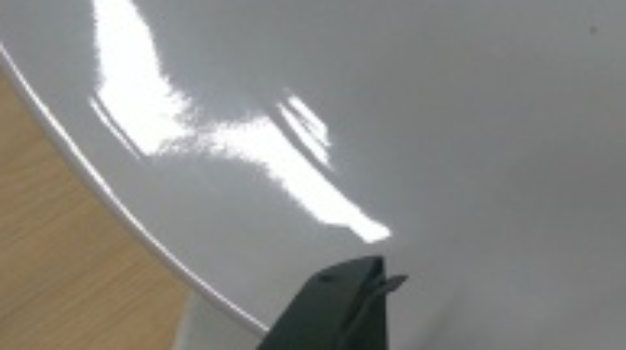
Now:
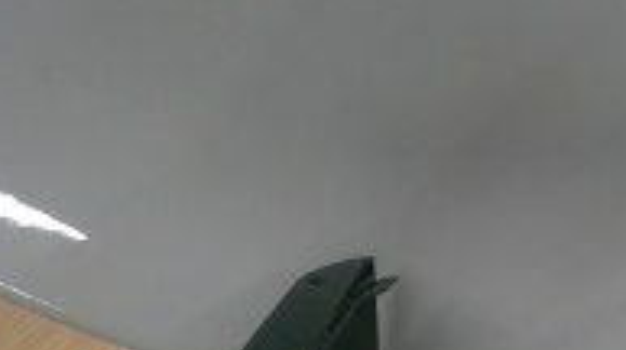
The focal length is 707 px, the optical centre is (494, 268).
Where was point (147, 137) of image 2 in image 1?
[259, 37]
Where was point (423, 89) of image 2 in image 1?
[498, 8]
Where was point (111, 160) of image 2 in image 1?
[227, 54]
